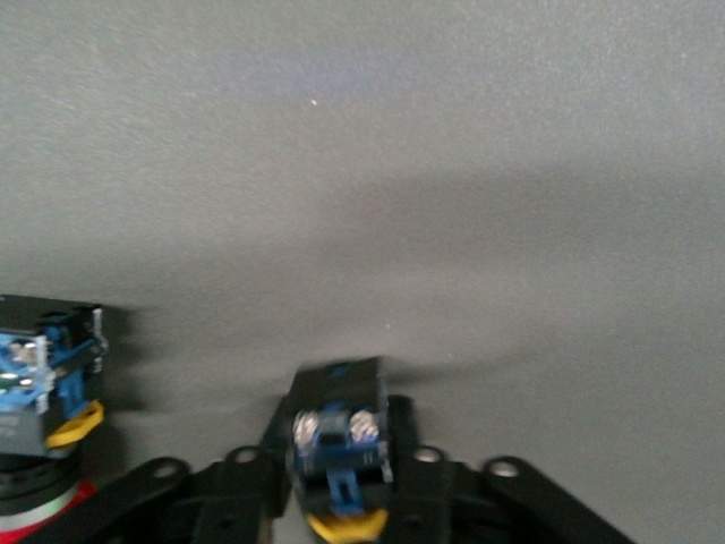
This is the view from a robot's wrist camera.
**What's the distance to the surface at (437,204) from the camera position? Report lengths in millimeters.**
141 millimeters

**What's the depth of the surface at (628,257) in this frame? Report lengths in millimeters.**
147 millimeters

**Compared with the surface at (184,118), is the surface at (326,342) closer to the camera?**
no

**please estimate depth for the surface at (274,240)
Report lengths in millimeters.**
143 millimeters

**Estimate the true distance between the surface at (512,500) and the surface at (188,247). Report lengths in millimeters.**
118 millimeters

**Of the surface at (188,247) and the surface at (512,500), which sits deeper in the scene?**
the surface at (188,247)

